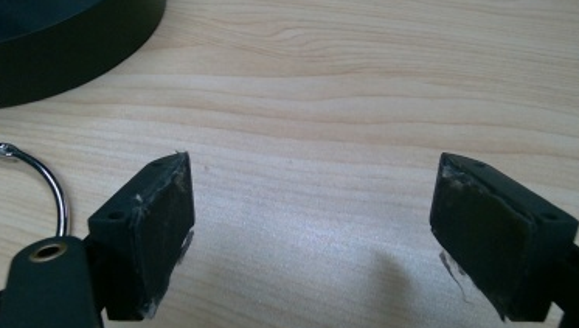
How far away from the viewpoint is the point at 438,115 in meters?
0.159

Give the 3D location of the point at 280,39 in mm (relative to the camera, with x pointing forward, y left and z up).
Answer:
(182, 5, 67)

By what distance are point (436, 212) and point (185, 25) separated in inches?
6.35

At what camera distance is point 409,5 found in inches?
8.21

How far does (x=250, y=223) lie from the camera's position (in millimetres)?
126

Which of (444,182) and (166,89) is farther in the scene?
(166,89)

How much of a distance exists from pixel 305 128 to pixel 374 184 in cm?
3.9

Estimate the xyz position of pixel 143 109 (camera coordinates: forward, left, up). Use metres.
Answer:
(0.152, 0.066, 0.025)

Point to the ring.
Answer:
(44, 179)

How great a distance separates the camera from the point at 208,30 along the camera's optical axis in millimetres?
184

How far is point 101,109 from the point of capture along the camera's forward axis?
0.495ft

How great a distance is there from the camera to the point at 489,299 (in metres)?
0.075

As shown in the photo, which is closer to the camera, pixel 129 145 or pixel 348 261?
pixel 348 261

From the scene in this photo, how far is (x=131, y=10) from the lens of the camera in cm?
15.7

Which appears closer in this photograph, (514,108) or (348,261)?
(348,261)

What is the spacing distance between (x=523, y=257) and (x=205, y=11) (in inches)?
7.48

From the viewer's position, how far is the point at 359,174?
14.0 cm

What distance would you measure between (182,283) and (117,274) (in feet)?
0.179
